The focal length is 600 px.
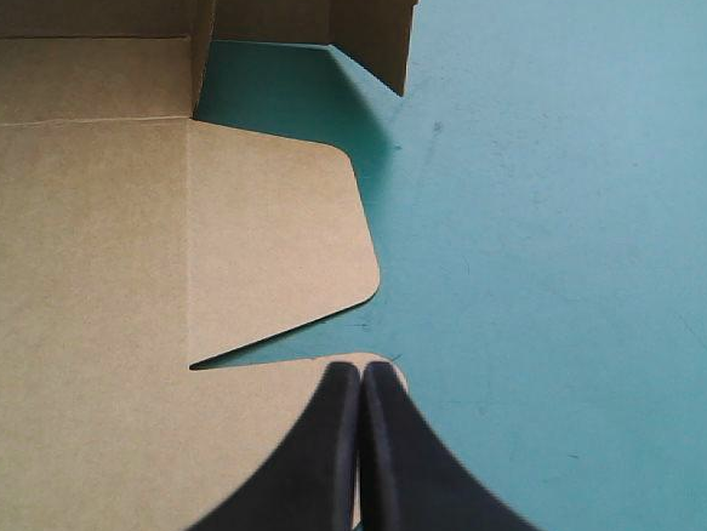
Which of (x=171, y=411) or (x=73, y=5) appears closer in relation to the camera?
(x=171, y=411)

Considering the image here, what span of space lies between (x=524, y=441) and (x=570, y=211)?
158 millimetres

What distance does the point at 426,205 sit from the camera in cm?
35.6

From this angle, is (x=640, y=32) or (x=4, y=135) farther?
(x=640, y=32)

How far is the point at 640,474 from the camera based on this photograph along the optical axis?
26.8cm

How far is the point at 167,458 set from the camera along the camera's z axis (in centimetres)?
24.5

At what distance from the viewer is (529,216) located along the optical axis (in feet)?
1.182

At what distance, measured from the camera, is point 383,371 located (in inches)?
4.52

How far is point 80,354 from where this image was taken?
26.9 cm

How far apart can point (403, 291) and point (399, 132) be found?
13.1 cm

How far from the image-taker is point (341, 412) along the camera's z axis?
97 millimetres

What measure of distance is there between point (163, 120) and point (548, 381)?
10.70 inches

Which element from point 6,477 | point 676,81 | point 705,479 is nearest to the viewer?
point 6,477

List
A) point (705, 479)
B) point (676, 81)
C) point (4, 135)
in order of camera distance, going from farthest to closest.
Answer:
point (676, 81)
point (4, 135)
point (705, 479)

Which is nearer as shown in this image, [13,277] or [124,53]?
[13,277]

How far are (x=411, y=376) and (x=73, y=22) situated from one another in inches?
12.87

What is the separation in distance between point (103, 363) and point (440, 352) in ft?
0.509

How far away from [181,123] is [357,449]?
1.042 feet

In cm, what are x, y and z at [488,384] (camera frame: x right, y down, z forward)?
(6.3, 5.6, 28.5)

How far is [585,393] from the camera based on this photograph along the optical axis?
0.290 meters

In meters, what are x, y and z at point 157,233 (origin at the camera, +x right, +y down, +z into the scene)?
(-0.104, -0.017, 0.317)

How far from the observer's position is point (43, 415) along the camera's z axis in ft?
0.821

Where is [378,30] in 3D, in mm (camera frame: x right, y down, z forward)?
(16, -148, 375)
